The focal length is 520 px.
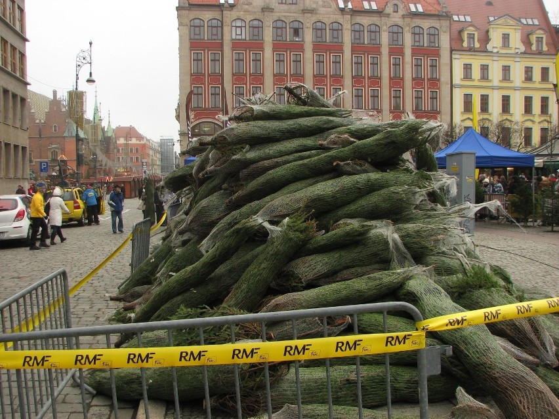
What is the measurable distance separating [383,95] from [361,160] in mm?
50268

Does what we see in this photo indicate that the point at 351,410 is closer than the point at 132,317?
Yes

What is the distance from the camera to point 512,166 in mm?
17766

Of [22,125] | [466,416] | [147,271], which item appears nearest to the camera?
[466,416]

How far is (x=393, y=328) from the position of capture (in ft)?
13.2

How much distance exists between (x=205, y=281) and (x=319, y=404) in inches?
83.2

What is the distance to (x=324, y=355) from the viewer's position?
2.78 metres

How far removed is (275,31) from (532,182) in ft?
129

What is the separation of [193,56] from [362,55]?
17264 millimetres

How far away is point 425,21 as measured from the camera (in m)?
54.5

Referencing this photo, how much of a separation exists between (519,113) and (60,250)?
55773 millimetres

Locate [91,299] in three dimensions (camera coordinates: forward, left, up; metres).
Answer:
(8.03, 2.90, -1.39)

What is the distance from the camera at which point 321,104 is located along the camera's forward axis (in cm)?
813

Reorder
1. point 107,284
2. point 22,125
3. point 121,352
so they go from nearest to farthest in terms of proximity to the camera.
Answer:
point 121,352
point 107,284
point 22,125

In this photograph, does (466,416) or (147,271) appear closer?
(466,416)

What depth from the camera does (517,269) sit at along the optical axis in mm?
9656

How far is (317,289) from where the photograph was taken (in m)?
4.41

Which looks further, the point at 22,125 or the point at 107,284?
the point at 22,125

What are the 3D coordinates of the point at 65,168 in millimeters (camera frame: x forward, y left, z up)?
(41156, 16962, 3273)

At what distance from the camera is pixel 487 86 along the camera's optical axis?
2264 inches

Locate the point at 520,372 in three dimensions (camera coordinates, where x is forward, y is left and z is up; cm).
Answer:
(348, -162, -109)

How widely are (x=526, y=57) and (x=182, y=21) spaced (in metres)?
37.5

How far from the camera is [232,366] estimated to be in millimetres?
3732
